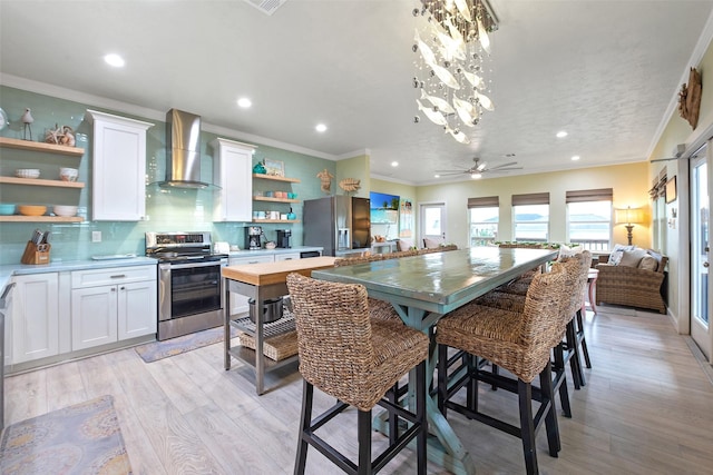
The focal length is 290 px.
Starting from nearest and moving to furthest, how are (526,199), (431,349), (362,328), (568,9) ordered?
(362,328), (431,349), (568,9), (526,199)

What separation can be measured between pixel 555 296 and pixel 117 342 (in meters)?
3.83

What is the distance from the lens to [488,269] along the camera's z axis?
69.4 inches

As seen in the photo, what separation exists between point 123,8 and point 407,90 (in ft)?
8.05

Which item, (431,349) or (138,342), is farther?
(138,342)

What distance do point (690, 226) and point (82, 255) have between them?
6.68 metres

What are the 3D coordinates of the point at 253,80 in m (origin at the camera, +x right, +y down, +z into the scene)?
(-1.05, -1.60, 2.97)

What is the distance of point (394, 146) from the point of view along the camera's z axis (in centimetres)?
525

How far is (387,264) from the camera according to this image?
6.64 feet

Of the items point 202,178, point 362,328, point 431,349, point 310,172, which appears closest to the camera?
point 362,328

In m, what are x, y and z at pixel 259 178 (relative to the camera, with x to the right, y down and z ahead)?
(-1.58, -0.95, 4.73)

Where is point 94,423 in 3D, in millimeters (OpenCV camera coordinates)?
(-1665, 1181, 1856)

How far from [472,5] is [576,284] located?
182cm

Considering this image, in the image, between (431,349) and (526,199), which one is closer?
(431,349)

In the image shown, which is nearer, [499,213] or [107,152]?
[107,152]

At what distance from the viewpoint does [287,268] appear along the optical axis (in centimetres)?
234

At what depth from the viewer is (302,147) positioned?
528cm

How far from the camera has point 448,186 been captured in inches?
339

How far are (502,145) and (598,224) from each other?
341cm

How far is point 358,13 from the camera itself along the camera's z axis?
6.69ft

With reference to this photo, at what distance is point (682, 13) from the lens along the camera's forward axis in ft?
6.67

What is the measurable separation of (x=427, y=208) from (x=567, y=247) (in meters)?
3.93

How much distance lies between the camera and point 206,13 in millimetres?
2068
